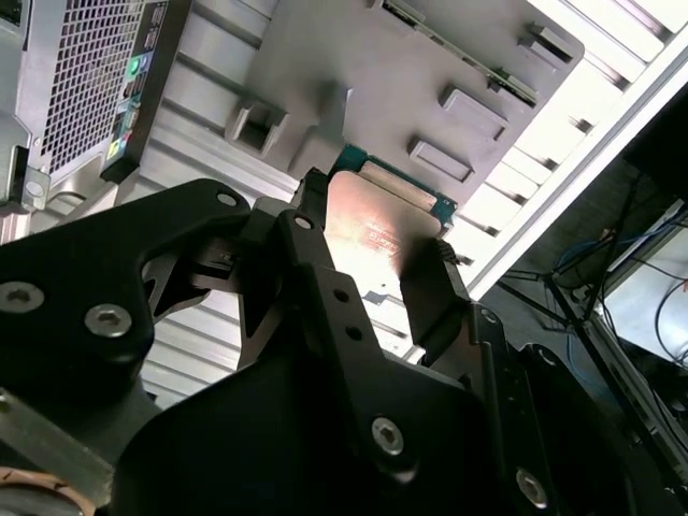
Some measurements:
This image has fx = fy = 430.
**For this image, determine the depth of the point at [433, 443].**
about 71 millimetres

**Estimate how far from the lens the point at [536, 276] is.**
about 1326 millimetres

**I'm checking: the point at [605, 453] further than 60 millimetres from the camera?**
yes

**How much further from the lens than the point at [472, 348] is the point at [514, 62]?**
about 222 millimetres

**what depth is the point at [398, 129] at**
about 356 millimetres

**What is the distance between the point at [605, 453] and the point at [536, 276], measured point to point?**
about 1357 millimetres

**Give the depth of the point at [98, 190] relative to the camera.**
about 321 millimetres

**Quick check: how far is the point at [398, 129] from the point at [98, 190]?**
about 241 millimetres

